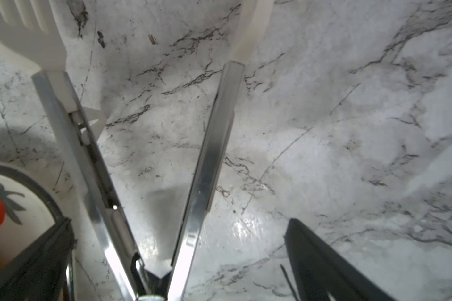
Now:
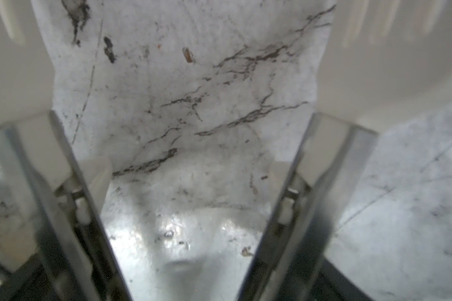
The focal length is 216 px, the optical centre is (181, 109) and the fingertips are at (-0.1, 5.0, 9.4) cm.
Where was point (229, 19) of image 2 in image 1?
[178, 14]
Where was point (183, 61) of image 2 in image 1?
[150, 44]
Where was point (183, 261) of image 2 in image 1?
[160, 190]
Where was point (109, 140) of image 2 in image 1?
[103, 101]
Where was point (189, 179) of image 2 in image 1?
[160, 126]
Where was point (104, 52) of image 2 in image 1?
[98, 41]
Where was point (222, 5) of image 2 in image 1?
[172, 5]
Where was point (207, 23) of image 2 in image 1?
[163, 17]
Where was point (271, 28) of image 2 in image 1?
[206, 17]
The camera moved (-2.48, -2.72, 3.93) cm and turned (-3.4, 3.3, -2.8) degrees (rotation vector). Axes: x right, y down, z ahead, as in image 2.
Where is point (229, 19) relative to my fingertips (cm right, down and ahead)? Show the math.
Same point in image 1: (178, 14)
Lens distortion: small
Without the rotation = (178, 14) rotated by (3.4, -3.3, 2.8) degrees = (170, -2)
Shift in x = 170 - 229 = -59 px
Pixels from centre = 170 - 181 = -11 px
Depth = (focal length * move right - pixels from centre * move ahead) / shift = (216 * (-2.48) - (-11) * 3.93) / (-59) = (-535.68 - (-43.23)) / (-59) = -492.45 / (-59) = 8.3 cm
Right of the camera ≈ 1.9 cm
Down from the camera ≈ -3.3 cm
Offset = (right, down, depth) - fingertips = (1.9, -3.3, 8.3) - (-0.1, 5.0, 9.4) = (2.0, -8.3, -1.1) cm
Between the fingers? no
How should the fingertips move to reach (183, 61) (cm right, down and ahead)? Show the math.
Same point in image 1: (150, 44)
Lens distortion: small
Without the rotation = (150, 44) rotated by (3.4, -3.3, 2.8) degrees = (140, 27)
Shift in x = 140 - 183 = -43 px
Pixels from centre = 140 - 181 = -41 px
Depth = (focal length * move right - pixels from centre * move ahead) / shift = (216 * (-2.48) - (-41) * 3.93) / (-43) = (-535.68 - (-161.13)) / (-43) = -374.55 / (-43) = 8.7 cm
Right of the camera = (x - centre x) * depth / focal length = (183 - 181) * 8.7 / 216 = 0.1 cm
Down from the camera = (y - centre y) * depth / focal length = (61 - 109) * 8.7 / 216 = -1.9 cm
Offset = (right, down, depth) - fingertips = (0.1, -1.9, 8.7) - (-0.1, 5.0, 9.4) = (0.2, -6.9, -0.7) cm
Between the fingers? no
